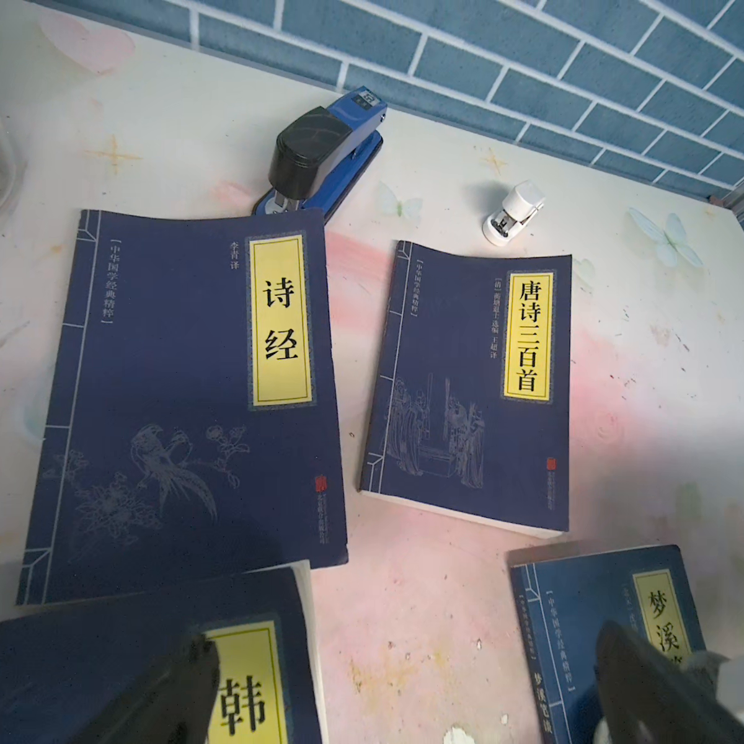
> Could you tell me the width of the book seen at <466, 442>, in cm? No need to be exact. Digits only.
13
